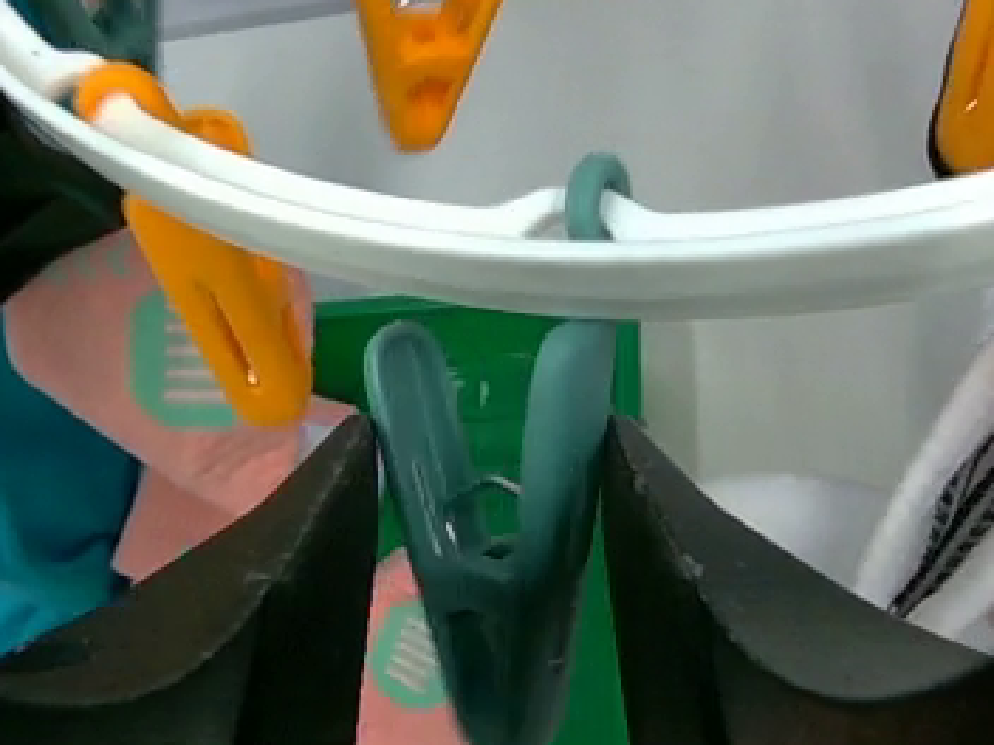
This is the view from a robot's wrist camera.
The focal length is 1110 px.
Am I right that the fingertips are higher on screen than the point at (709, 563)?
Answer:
yes
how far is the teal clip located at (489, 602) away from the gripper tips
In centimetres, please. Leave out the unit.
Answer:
2.0
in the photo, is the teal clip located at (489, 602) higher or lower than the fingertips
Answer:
lower
